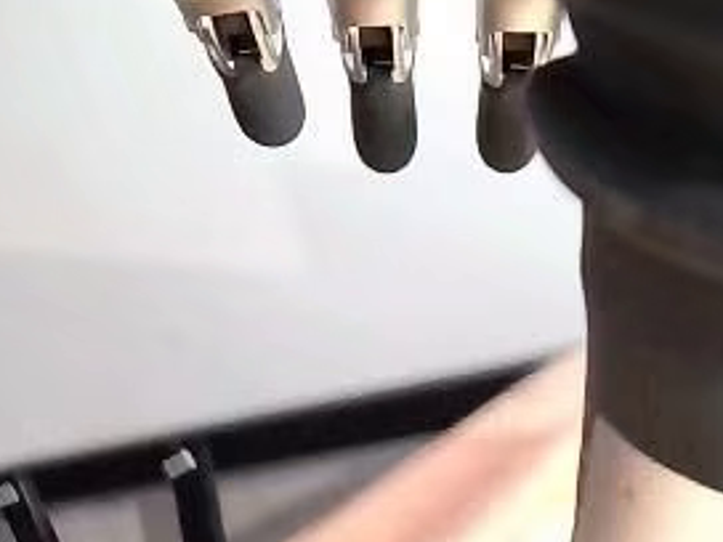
How far away does pixel [719, 70] sit from the point where this was shot in cm? Use a full sentence. Measured from the camera, pixel [719, 70] is 5.7cm away.
Estimate the true distance between pixel [599, 89] and pixel [253, 94]. Use cm. Use a full sentence. The estimated distance from pixel [253, 94] to pixel [599, 89] is 11.4cm.
How far away from the viewer does pixel [713, 466] sit in cm? Use a full sentence. The camera sees pixel [713, 466] at a depth of 7.4cm.
